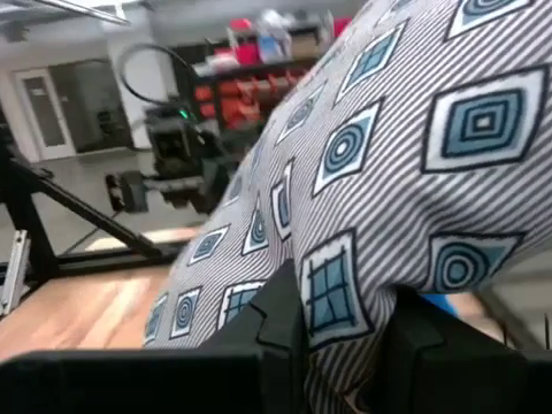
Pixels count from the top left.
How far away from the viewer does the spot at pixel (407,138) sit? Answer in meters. About 0.078 meters from the camera.
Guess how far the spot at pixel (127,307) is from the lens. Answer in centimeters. It's roughly 60.3 centimeters from the lens.
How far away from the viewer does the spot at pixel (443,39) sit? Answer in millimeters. Approximately 82 millimeters.
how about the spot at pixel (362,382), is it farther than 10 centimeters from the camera no
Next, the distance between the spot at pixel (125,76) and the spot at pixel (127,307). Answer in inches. It comes to 186.1 inches.
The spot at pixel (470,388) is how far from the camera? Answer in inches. Looks like 1.7 inches.
